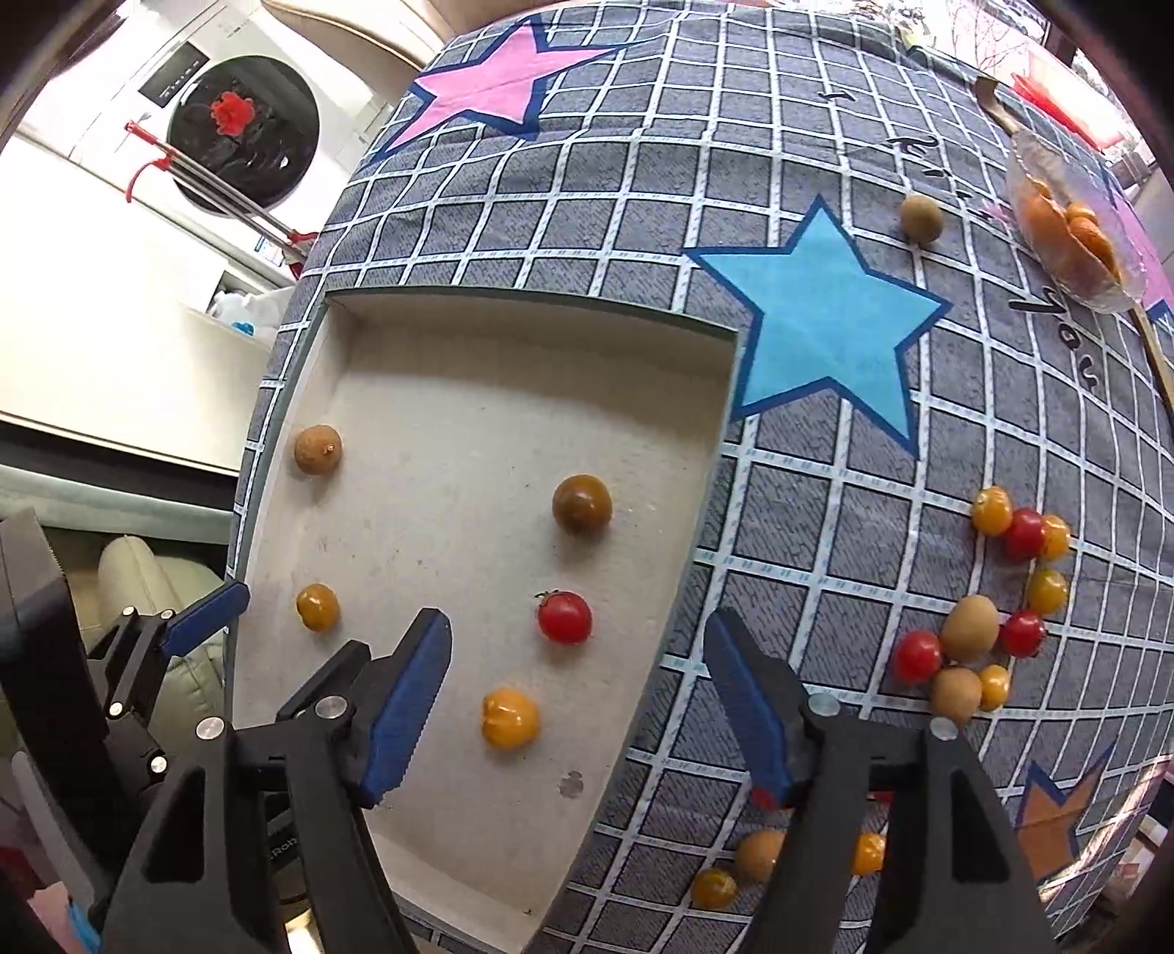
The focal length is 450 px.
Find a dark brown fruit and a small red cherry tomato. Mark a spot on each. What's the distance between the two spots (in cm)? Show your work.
Dark brown fruit: pixel (580, 505), depth ~ 15.8 cm
Small red cherry tomato: pixel (564, 614), depth ~ 15.7 cm
Offset in the image plane ~ 3.9 cm
Depth offset = 15.8 - 15.7 = 0.1 cm
Total distance = sqrt(offset in the image plane**2 + depth offset**2) = sqrt(3.9**2 + 0.1**2) = 3.9 cm
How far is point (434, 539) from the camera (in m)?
0.191
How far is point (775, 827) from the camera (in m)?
0.140
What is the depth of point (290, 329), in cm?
24.4
